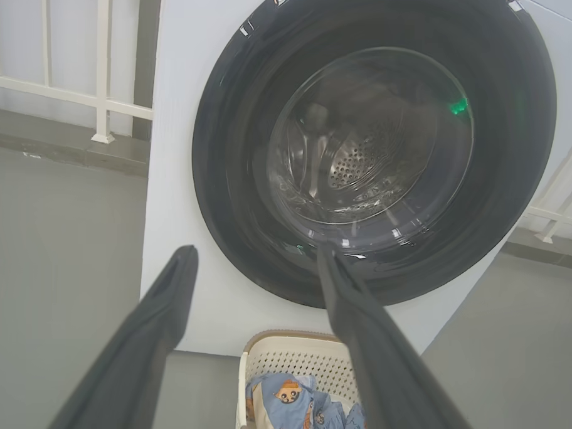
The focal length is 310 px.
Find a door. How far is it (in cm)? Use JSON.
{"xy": [241, 184], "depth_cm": 42.2}
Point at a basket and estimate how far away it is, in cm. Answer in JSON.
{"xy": [279, 363], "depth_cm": 58.5}
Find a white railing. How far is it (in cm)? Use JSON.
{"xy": [51, 91], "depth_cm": 115.1}
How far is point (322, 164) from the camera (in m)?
0.487
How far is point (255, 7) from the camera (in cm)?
33.7
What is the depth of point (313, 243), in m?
0.502
